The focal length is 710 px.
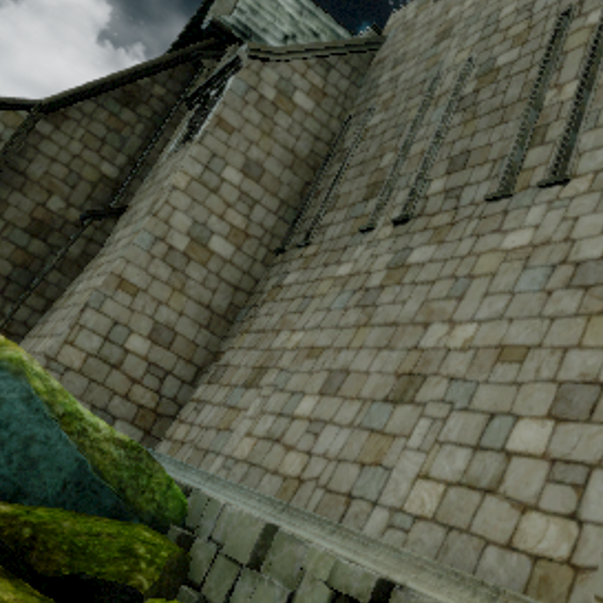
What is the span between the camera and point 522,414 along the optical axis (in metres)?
6.29

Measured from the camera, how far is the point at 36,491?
854cm

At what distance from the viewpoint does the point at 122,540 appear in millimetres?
7599

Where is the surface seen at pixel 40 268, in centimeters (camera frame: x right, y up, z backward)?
(-588, 91, -1689)

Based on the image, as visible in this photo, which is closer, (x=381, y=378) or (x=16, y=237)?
(x=381, y=378)

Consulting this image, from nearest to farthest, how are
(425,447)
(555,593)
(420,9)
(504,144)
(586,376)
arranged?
(555,593)
(586,376)
(425,447)
(504,144)
(420,9)

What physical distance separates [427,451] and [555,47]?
21.4 feet

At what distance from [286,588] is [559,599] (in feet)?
8.64

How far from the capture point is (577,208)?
7589 mm

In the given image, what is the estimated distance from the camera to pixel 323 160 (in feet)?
51.5

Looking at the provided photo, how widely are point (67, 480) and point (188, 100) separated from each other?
1165 cm

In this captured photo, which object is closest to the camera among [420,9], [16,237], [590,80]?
[590,80]

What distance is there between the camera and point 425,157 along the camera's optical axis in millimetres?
11524

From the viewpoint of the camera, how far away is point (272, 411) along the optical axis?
10138 millimetres

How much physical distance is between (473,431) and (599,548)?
1.83 meters

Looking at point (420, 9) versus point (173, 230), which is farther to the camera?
point (420, 9)

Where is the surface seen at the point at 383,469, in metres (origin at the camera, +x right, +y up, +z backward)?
(0.85, -1.60, -7.39)

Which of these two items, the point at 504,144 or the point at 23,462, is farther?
the point at 504,144

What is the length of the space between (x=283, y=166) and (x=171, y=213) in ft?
8.98

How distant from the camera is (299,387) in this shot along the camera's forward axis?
1001 centimetres

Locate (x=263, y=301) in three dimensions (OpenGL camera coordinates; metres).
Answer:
(-0.66, 0.10, -13.58)

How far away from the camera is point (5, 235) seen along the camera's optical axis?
54.3 ft

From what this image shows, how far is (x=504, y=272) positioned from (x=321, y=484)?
3.05m
